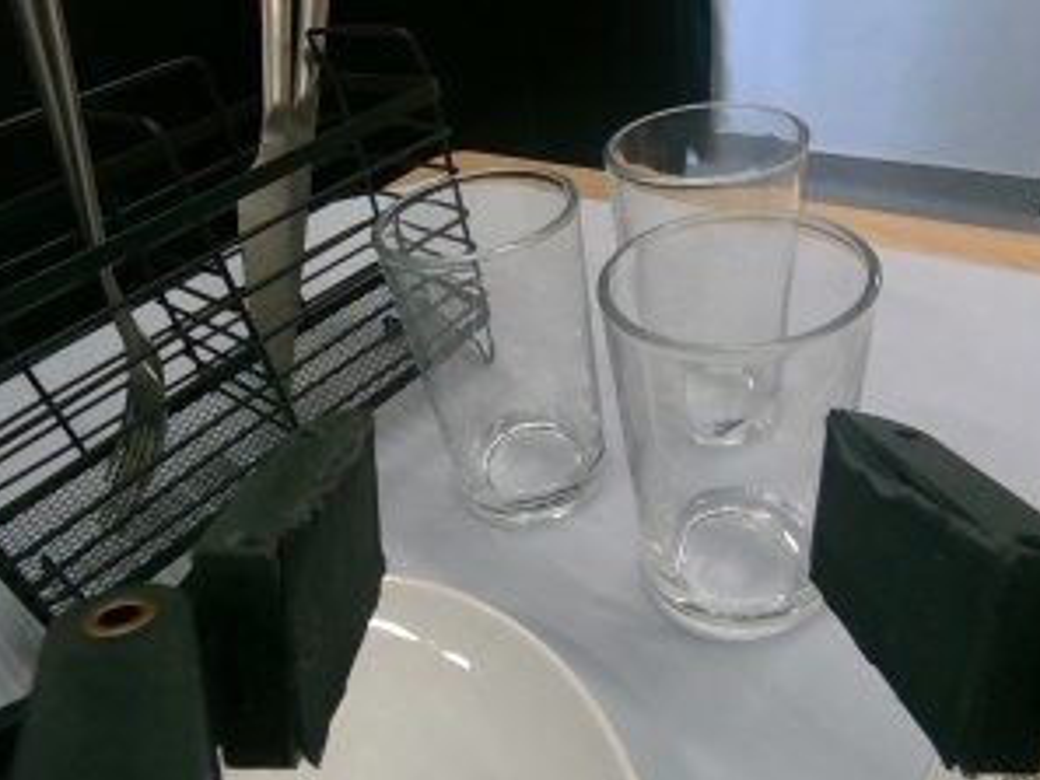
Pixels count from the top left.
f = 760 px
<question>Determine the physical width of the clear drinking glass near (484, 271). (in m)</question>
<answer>0.054 m</answer>
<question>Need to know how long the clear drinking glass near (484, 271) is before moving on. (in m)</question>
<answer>0.122 m</answer>
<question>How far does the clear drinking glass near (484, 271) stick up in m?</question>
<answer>0.109 m</answer>
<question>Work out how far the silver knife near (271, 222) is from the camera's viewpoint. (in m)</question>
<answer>0.300 m</answer>
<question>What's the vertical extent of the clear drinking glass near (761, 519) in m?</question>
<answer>0.109 m</answer>
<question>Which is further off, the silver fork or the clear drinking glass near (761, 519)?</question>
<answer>the silver fork</answer>
